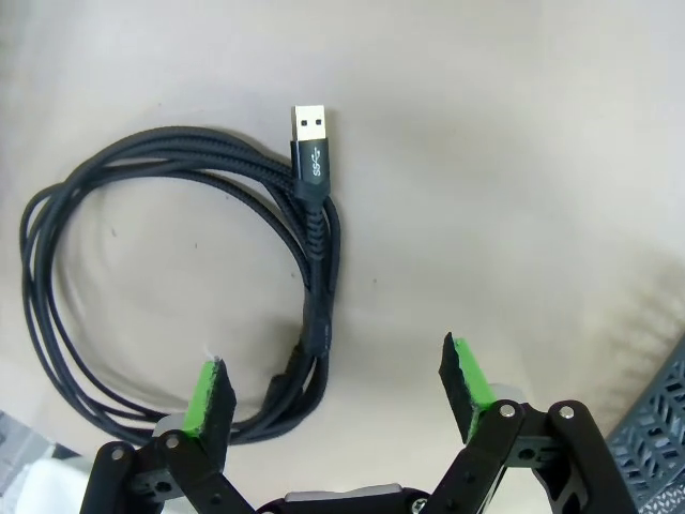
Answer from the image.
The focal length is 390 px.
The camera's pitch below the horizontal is 67 deg.
